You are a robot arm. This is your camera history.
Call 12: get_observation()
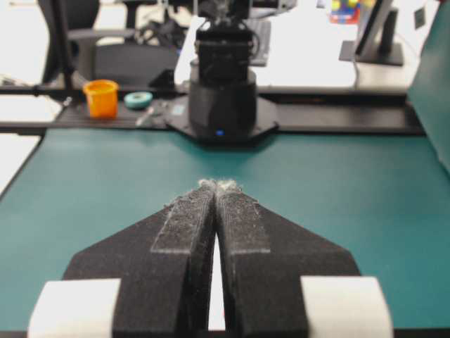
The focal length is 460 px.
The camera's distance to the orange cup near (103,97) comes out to 34 inches.
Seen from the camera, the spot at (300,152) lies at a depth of 31 inches.
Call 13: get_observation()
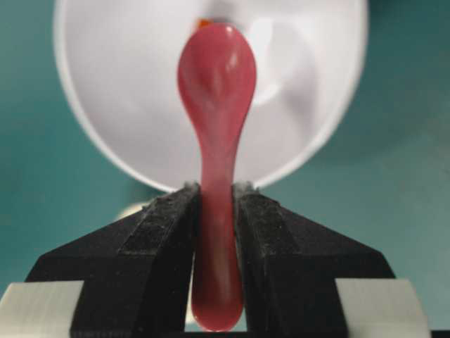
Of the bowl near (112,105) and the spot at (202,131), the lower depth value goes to the spot at (202,131).
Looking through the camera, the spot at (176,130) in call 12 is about 33 inches away.
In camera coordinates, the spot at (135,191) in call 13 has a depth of 13 inches.
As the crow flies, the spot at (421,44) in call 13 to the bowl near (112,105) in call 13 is 7 inches.
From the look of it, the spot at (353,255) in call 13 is 3 inches from the camera.
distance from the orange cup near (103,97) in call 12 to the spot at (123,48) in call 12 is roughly 46 inches
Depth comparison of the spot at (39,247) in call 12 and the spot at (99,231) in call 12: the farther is the spot at (39,247) in call 12.
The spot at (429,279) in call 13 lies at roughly 11 inches from the camera.
